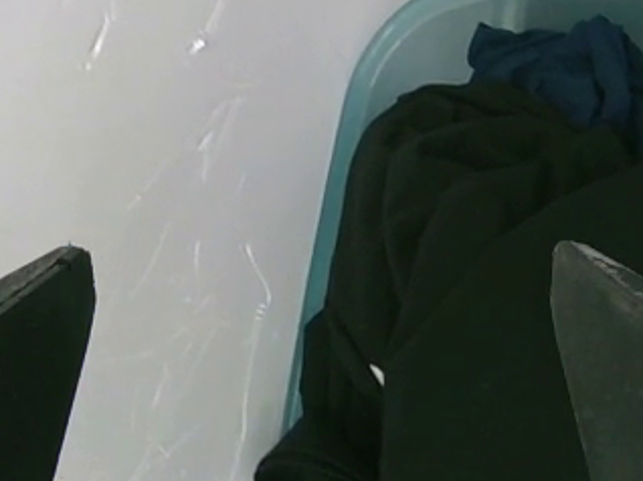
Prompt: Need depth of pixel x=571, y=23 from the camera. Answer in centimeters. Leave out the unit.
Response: 42.6

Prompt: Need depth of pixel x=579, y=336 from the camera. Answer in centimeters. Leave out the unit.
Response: 13.4

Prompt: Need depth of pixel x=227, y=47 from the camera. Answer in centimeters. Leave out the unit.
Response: 42.4

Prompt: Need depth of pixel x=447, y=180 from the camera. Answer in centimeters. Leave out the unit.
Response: 38.9

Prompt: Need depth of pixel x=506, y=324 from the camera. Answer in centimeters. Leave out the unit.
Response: 35.1

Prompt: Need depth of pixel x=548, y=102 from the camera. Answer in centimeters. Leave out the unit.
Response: 42.3

